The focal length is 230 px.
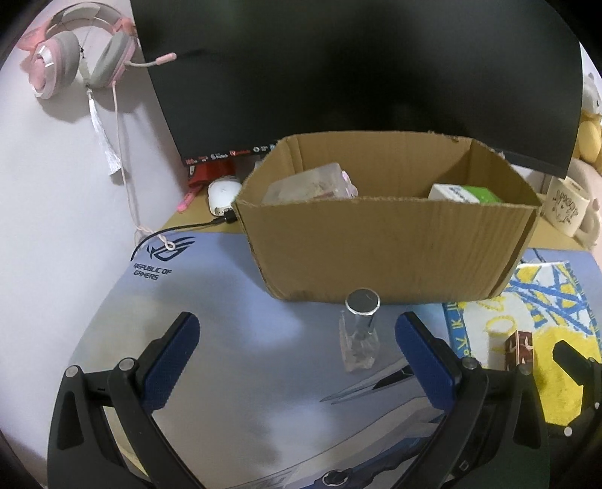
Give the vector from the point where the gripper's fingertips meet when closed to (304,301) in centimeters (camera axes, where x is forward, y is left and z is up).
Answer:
(7.9, -0.7, -1.5)

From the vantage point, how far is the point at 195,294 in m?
0.235

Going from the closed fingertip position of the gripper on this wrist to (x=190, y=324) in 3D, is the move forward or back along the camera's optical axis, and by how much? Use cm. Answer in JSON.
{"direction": "back", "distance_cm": 3.8}

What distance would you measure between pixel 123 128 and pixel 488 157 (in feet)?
1.754

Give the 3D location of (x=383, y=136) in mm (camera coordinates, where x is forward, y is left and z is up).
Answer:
(225, -95, 123)

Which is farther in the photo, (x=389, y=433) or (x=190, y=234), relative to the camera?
(x=190, y=234)

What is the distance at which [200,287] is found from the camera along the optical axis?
0.242m

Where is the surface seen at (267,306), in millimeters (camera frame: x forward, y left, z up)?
(212, 29, -56)

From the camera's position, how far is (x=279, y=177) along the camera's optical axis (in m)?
0.237

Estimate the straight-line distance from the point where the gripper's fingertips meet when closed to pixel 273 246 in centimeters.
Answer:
5.1

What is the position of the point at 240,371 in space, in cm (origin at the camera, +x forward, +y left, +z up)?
(16.5, 4.6, -10.0)

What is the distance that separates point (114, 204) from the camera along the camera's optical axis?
0.961 ft

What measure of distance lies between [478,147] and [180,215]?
0.476 m

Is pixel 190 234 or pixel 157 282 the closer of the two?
pixel 157 282

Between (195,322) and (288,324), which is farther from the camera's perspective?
(288,324)

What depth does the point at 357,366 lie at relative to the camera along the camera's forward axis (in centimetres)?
15.5

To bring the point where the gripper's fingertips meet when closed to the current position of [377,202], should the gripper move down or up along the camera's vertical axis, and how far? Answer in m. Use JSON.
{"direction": "up", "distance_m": 0.059}

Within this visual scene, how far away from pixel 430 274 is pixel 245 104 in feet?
0.852

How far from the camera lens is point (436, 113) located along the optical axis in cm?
19.3

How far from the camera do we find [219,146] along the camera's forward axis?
280 mm

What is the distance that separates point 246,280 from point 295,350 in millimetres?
97

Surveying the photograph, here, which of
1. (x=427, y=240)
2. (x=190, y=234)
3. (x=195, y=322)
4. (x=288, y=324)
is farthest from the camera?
(x=190, y=234)

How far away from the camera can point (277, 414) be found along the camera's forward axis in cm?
13.6

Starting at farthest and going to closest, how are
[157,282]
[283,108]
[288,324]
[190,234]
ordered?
[190,234]
[157,282]
[283,108]
[288,324]

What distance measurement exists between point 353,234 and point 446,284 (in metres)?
0.091

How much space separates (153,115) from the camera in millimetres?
339

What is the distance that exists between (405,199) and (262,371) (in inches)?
6.22
